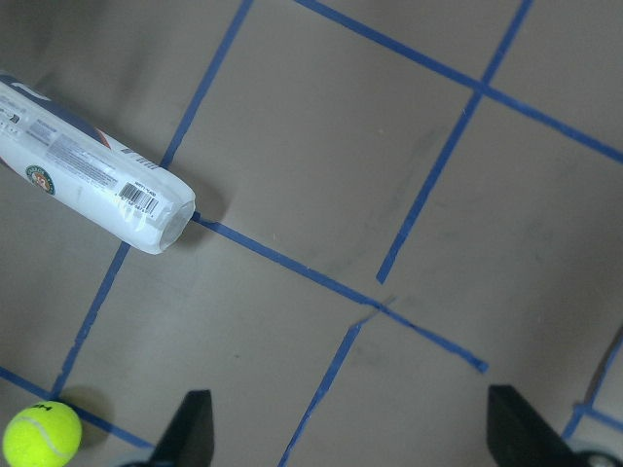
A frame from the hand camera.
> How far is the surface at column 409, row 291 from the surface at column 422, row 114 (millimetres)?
187mm
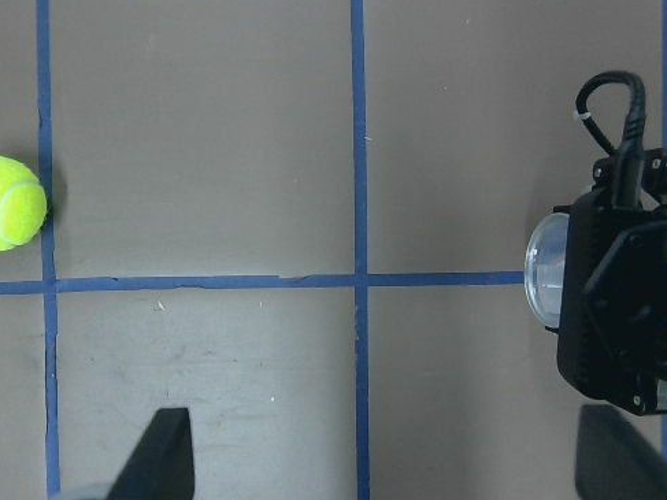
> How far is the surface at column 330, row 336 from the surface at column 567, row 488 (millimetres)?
220mm
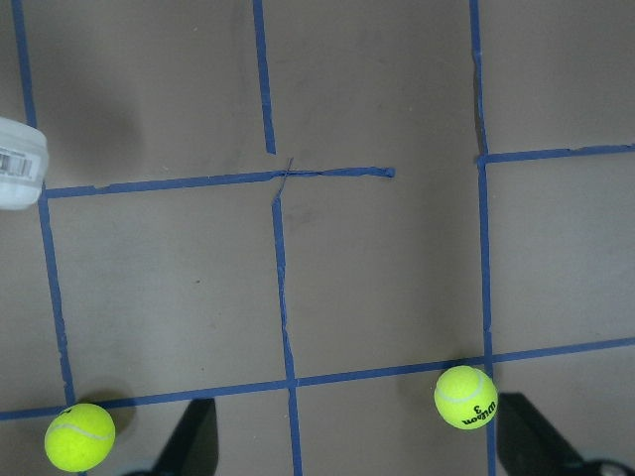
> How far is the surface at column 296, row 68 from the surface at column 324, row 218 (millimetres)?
165mm
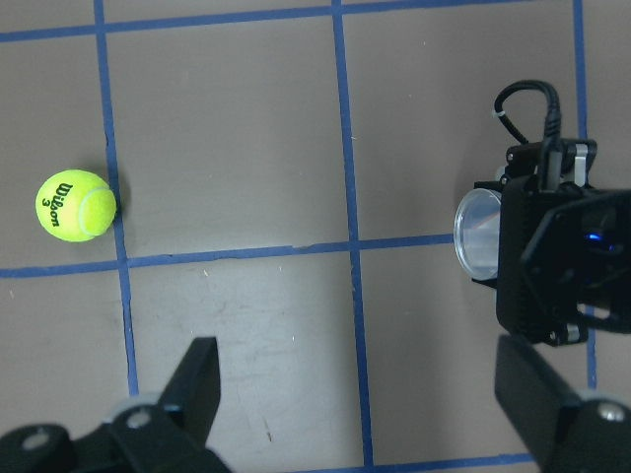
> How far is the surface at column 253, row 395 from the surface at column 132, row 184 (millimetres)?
249mm
